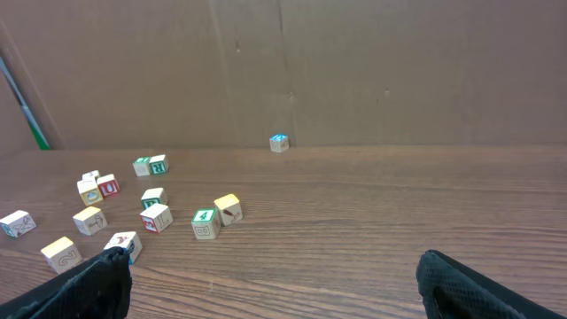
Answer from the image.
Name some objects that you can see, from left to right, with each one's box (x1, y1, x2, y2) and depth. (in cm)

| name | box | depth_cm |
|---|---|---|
| wooden alphabet block | [0, 210, 36, 237] | 46.1 |
| wooden alphabet block | [41, 237, 82, 274] | 37.0 |
| wooden alphabet block | [73, 206, 107, 236] | 43.9 |
| wooden alphabet block | [77, 180, 103, 206] | 52.2 |
| wooden alphabet block | [82, 170, 100, 181] | 57.8 |
| wooden alphabet block | [97, 174, 120, 198] | 54.6 |
| wooden alphabet block | [133, 157, 151, 176] | 60.3 |
| wooden alphabet block | [140, 204, 173, 233] | 41.6 |
| wooden alphabet block | [141, 188, 167, 209] | 46.6 |
| wooden alphabet block | [150, 154, 169, 175] | 60.4 |
| wooden alphabet block | [191, 208, 221, 239] | 38.6 |
| wooden alphabet block | [214, 194, 244, 226] | 41.2 |
| wooden alphabet block | [270, 134, 289, 152] | 62.3 |

